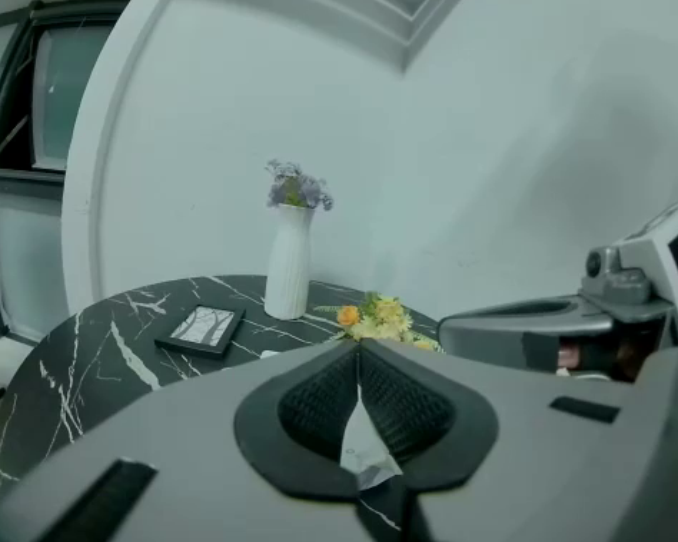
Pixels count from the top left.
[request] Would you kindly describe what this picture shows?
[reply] A gripper is in front of a dark, marble-patterned table that holds a white vase of purple flowers, a small framed picture and some yellow and orange flowers.
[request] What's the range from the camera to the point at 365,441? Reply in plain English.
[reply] The distance from the camera to the point at 365,441 is 175 mm.
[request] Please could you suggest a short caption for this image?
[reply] Gripper facing a marbled table with flowers
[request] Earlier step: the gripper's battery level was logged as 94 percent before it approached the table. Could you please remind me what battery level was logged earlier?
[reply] The battery level was logged as 94 percent.
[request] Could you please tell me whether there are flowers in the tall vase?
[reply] Yes, the tall vase holds purple flowers.
